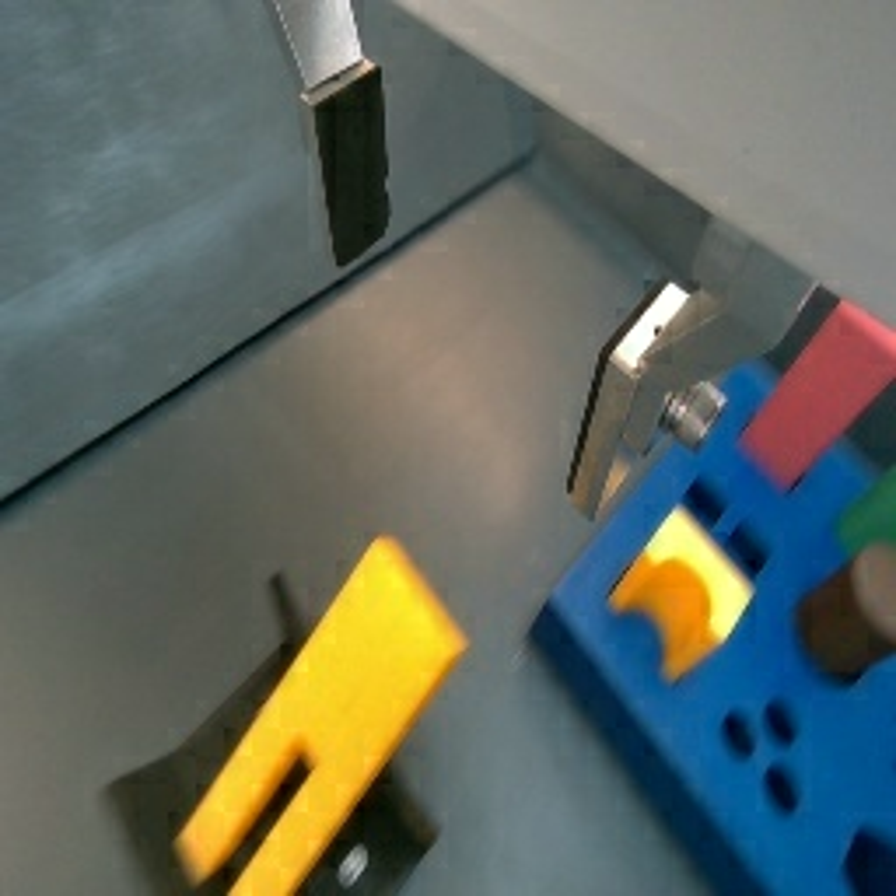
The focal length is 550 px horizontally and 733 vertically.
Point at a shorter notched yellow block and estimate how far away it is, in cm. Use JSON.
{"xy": [386, 642], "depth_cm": 23.7}
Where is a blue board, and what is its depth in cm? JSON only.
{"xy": [778, 775], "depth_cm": 28.8}
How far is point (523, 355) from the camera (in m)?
0.453
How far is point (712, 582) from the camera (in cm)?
27.0
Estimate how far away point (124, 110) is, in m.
0.364
